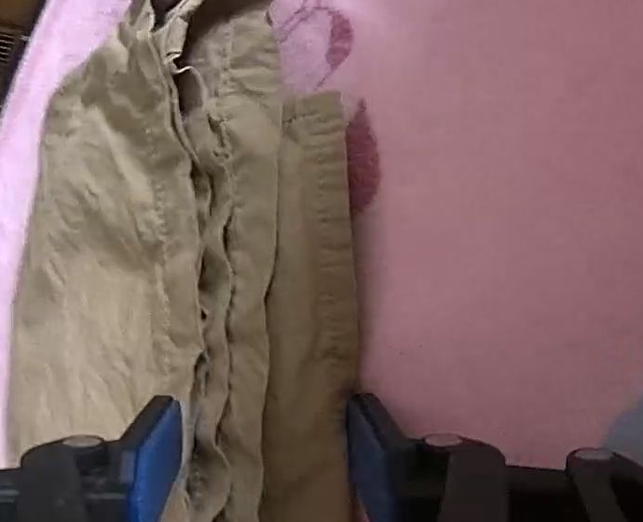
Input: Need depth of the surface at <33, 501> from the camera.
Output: 74 mm
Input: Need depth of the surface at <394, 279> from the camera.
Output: 133 mm
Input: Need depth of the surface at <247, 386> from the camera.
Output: 142 mm
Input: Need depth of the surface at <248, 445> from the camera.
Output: 139 mm
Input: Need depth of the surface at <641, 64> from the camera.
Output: 94 mm
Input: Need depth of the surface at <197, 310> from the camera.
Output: 153 mm
